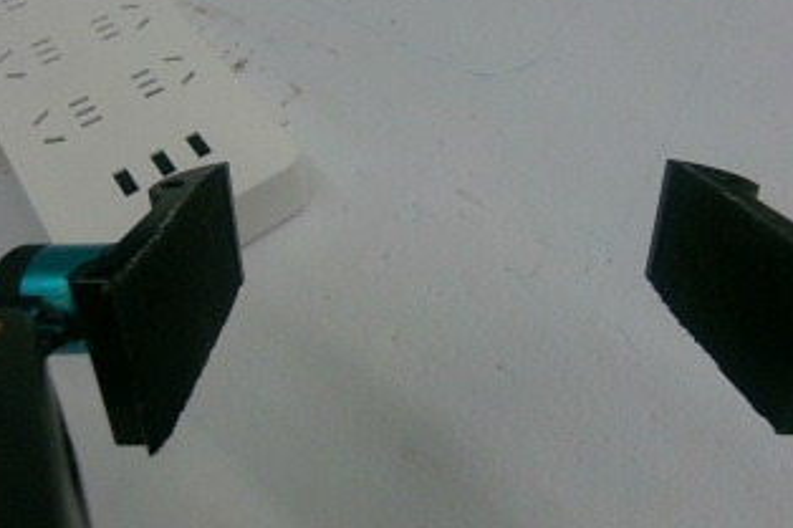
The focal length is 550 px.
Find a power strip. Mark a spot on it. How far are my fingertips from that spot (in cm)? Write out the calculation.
Where the fingertips would meet: at (444, 256), depth ≈ 11.2 cm
Power strip: at (112, 102), depth ≈ 21.0 cm
Ahead = object depth − fingertip depth = 21.0 − 11.2 = 9.8 cm
Right of the fingertips ≈ -12.0 cm
Down from the fingertips ≈ -5.3 cm
Total distance = √(ahead² + right² + down²) = √(9.8² + (-12.0)² + (-5.3)²) = 16.4 cm
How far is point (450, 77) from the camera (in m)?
0.267
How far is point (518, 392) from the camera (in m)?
0.186
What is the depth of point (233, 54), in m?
0.270
